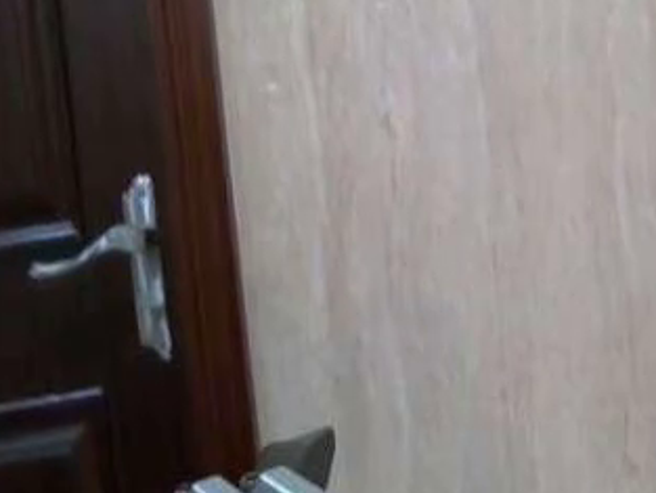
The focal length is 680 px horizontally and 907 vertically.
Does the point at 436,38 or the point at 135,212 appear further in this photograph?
the point at 135,212

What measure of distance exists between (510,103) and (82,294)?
48.5 centimetres

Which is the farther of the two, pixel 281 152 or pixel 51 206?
pixel 51 206

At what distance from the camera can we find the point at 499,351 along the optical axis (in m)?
0.638

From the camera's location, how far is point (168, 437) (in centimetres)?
80.2

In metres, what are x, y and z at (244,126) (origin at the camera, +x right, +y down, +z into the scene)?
(-0.073, -0.084, 0.664)

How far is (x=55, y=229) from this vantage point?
0.804 meters

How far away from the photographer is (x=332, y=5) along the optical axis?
642 mm

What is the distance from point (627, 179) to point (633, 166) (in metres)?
0.011

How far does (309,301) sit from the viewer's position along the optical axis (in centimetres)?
66.5

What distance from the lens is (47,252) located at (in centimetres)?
80.8

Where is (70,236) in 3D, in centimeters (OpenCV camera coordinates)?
(-26.7, -1.0, 80.2)

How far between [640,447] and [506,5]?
1.126ft

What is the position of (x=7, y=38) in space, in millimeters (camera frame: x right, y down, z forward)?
(-327, -165, 796)

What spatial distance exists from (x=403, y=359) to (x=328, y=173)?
0.493ft

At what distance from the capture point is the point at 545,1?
0.607 meters

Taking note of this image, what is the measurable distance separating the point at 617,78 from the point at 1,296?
26.31 inches

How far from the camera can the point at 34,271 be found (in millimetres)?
811

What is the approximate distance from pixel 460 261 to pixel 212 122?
0.244 meters

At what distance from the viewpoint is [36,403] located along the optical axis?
0.824 meters

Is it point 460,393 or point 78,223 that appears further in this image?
point 78,223
